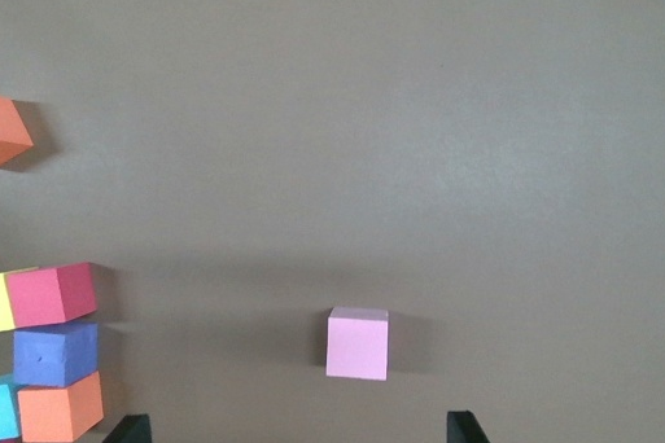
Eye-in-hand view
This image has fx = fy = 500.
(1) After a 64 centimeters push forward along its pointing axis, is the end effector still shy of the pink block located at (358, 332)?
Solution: Nope.
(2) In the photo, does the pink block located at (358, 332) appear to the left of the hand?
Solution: Nope.
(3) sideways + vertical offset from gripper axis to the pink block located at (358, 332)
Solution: 3.8 centimeters right, then 7.1 centimeters down.
